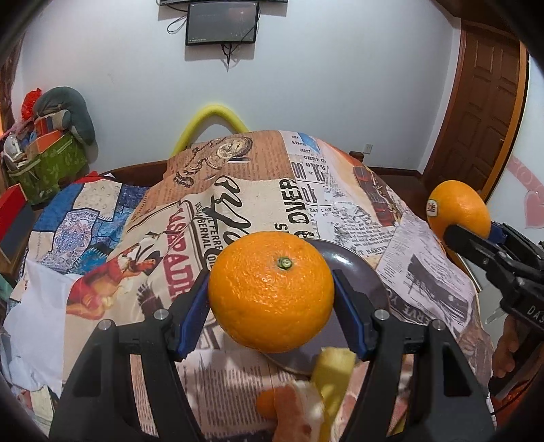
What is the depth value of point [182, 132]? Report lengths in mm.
about 1199 mm
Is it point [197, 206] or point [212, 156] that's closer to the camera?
point [197, 206]
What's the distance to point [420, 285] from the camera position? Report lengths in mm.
about 267 mm
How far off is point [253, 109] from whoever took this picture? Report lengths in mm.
about 1221 mm
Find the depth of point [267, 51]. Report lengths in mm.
about 964 mm
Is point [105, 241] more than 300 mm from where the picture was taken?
yep
